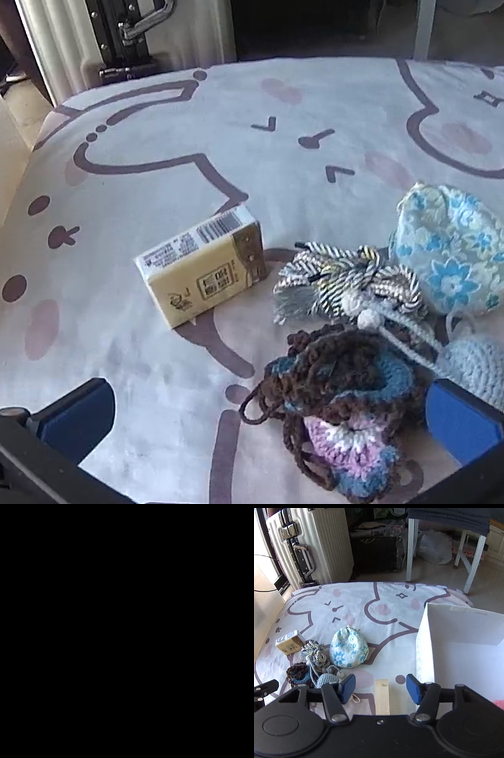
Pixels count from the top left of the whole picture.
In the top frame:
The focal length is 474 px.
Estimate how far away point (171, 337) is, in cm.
29.4
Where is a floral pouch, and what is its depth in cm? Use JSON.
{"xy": [459, 254], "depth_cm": 28.6}
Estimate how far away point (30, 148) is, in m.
0.466
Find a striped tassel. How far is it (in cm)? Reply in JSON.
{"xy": [335, 287], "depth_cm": 27.1}
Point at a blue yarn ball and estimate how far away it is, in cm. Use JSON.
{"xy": [485, 362], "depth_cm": 21.6}
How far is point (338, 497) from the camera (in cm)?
22.9
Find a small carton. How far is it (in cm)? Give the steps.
Pixel: (202, 264)
Endpoints: (151, 295), (262, 234)
Apparent size = √((262 − 151)² + (295 − 234)²) = 127 px
Real size ≈ 7.4 cm
Distance from the camera = focal length × real size ÷ apparent size = 474 × 7.4 ÷ 127 = 27.6 cm
